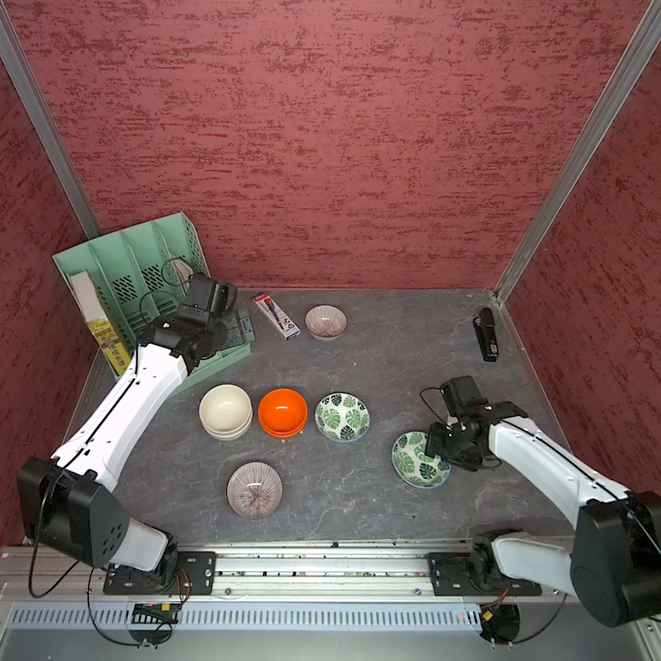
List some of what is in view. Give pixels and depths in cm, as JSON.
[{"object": "orange bowl", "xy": [282, 413], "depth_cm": 92.8}, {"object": "cream bowl", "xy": [226, 410], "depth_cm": 92.7}, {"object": "striped bowl front", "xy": [254, 489], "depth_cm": 84.3}, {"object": "black stapler", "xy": [484, 326], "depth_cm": 113.3}]
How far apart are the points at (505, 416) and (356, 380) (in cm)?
45.0
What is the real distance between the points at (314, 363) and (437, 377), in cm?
32.3
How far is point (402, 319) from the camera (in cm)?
117.1
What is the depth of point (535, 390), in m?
1.06
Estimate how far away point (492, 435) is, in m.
0.60
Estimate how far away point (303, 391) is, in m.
1.02
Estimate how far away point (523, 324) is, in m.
1.18
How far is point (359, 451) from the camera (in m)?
0.92
